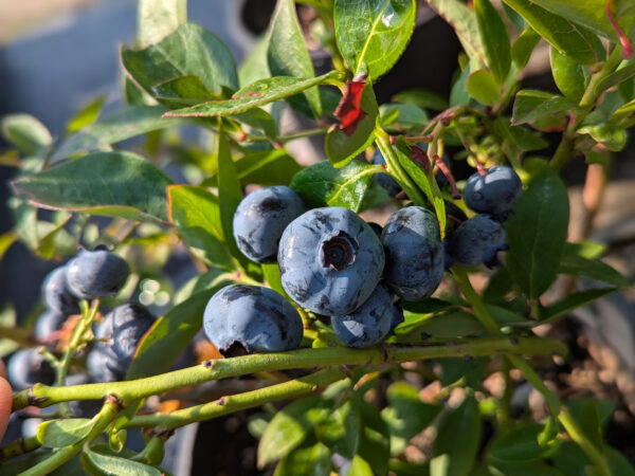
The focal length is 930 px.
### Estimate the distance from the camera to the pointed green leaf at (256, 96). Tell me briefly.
The pointed green leaf at (256, 96) sits about 130 mm away.

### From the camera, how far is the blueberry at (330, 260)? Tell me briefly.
It's roughly 139 mm from the lens.

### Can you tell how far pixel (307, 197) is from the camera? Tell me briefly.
I'd estimate 156 mm.

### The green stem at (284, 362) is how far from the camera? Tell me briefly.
Its depth is about 143 mm.

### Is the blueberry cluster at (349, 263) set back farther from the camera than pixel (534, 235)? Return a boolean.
false

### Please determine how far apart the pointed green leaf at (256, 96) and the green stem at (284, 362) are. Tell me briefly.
41 mm or so.

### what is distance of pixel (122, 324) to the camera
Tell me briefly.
About 183 mm.

